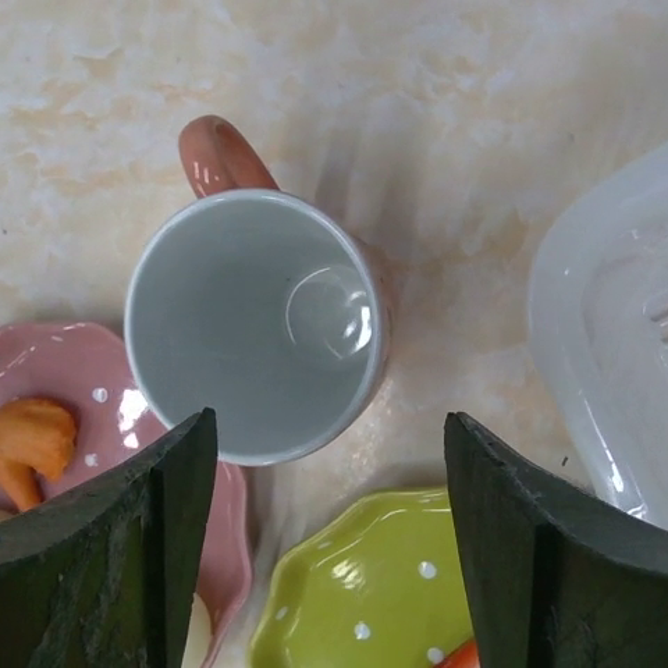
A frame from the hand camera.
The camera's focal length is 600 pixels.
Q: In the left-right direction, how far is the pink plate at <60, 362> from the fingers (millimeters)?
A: left 139 millimeters
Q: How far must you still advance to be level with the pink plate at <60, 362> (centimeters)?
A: approximately 10.4 centimeters
